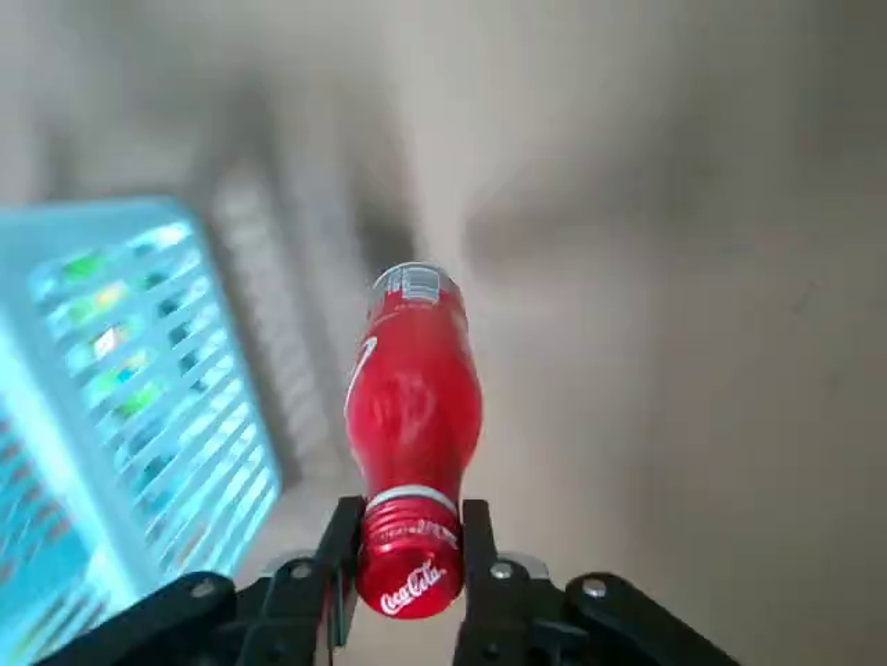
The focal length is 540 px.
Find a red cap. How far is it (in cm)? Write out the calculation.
Position in the image: (410, 555)
Edge pixels: (410, 497), (410, 618)
Apparent size = 618 − 497 = 121 px
Actual size ≈ 2.9 cm
Distance from the camera = focal length × actual size / apparent size = 540 × 2.9 / 121 = 12.9 cm
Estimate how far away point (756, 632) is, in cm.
41.7
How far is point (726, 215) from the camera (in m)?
0.304
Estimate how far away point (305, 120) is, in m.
0.326
